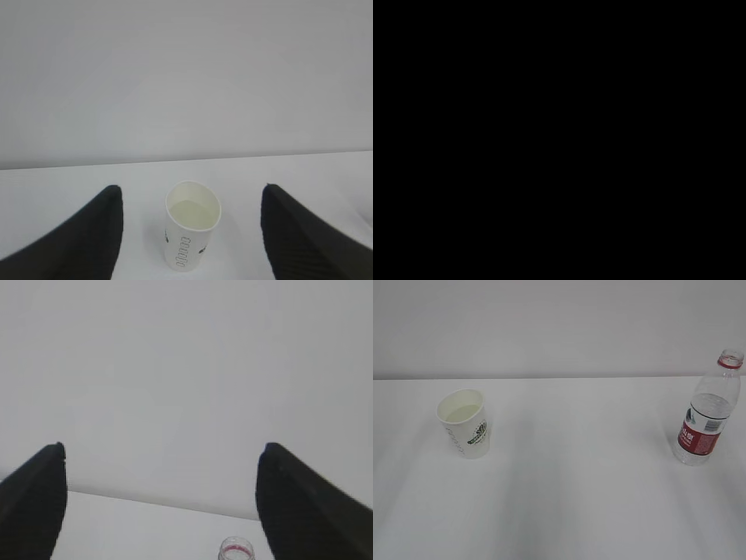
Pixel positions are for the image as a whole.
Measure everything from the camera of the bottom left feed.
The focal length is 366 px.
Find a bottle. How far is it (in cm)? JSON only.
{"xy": [236, 557], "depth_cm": 31.6}
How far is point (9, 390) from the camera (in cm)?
66.9
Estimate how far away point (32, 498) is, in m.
0.090
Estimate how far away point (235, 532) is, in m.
0.601
